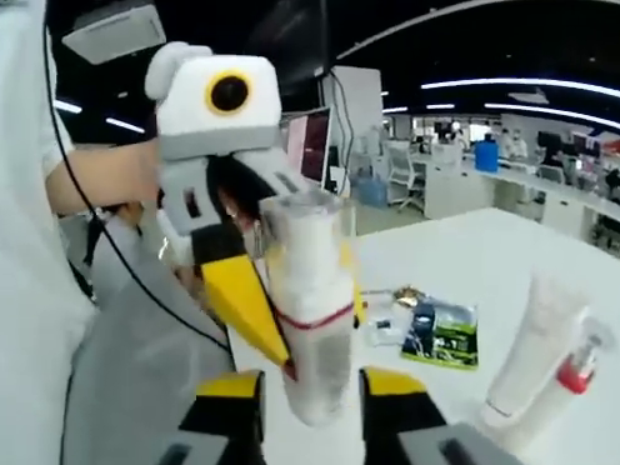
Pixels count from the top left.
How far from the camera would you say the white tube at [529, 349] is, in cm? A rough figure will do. 15
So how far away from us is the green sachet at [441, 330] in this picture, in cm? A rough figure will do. 35
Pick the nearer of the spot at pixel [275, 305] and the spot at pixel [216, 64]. spot at pixel [275, 305]
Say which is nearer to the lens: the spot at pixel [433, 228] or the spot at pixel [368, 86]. spot at pixel [433, 228]
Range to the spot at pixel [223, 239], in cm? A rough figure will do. 11
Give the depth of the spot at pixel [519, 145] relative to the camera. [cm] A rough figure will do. 363
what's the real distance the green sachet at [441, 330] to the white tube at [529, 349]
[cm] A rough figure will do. 21
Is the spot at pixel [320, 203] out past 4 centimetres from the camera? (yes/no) Yes.
